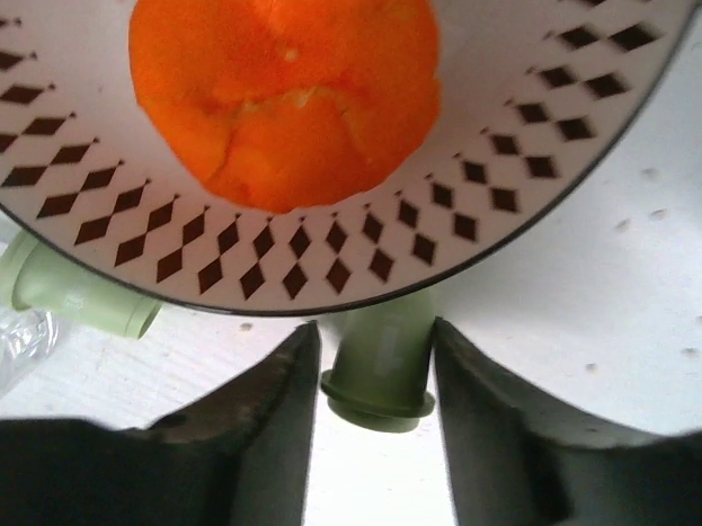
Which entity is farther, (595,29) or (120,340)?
(120,340)

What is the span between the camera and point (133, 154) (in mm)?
131

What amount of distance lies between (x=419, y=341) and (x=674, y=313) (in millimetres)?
78

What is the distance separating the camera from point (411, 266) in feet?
0.37

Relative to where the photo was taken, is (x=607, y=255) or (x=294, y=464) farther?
(x=607, y=255)

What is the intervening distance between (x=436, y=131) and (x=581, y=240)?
5.5 centimetres

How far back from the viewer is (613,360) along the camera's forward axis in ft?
0.45

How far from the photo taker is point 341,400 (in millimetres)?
127

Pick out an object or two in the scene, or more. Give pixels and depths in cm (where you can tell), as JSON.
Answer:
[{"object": "green capsule", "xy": [379, 363], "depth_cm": 12.7}, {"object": "orange", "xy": [283, 94]}]

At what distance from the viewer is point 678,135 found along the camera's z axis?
121mm

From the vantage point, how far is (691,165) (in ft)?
0.40

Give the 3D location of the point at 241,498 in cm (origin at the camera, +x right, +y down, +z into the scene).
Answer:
(-1.6, 3.4, 6.4)

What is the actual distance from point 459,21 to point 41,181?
12.0 cm

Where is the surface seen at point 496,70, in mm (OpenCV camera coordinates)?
(38, -50, 113)

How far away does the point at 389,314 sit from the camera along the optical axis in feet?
0.42

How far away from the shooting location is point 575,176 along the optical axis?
0.10m

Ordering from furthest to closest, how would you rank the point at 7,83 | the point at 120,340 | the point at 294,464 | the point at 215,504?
the point at 120,340, the point at 7,83, the point at 294,464, the point at 215,504

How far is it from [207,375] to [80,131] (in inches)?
3.39
